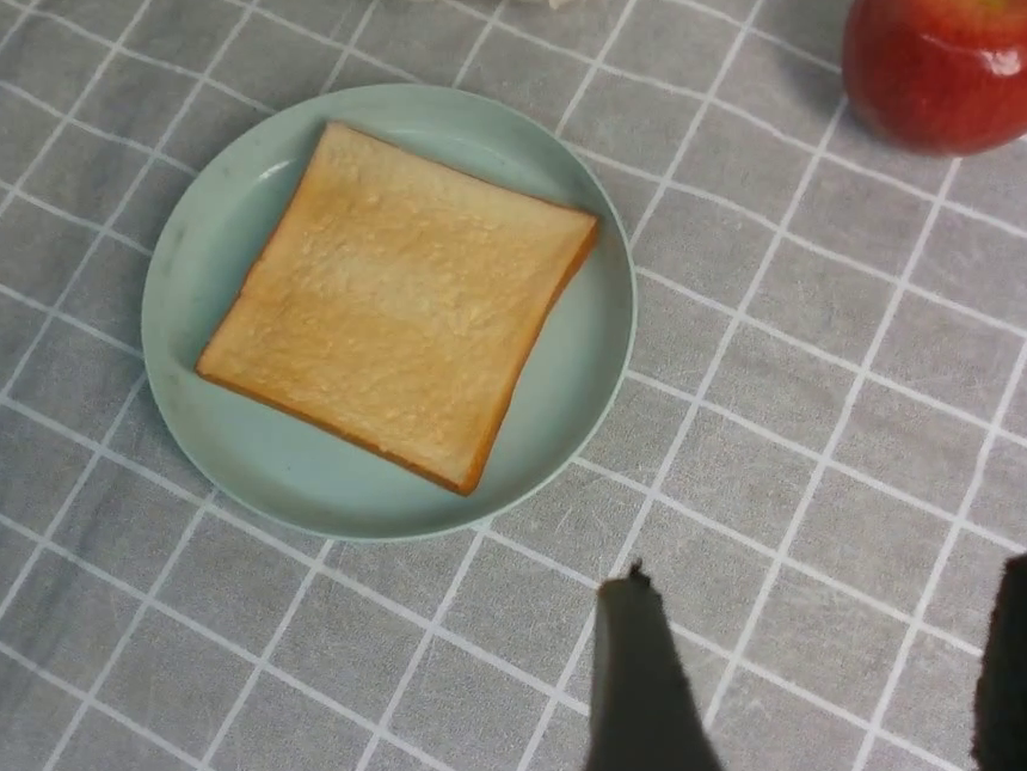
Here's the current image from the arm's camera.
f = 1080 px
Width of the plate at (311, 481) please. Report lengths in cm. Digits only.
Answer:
18.8
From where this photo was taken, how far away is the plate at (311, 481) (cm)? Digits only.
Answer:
40.4
